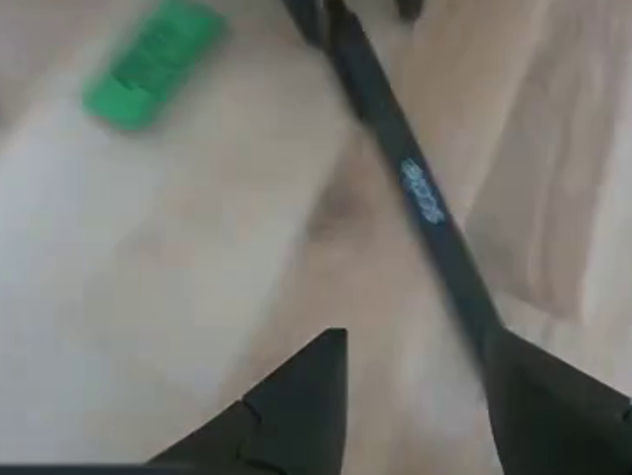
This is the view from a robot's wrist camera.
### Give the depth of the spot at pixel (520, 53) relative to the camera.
about 7.5 inches

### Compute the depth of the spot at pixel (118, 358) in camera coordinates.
about 6.1 inches

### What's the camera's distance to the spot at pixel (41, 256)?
about 6.5 inches

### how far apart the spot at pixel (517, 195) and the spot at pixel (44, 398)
about 5.7 inches

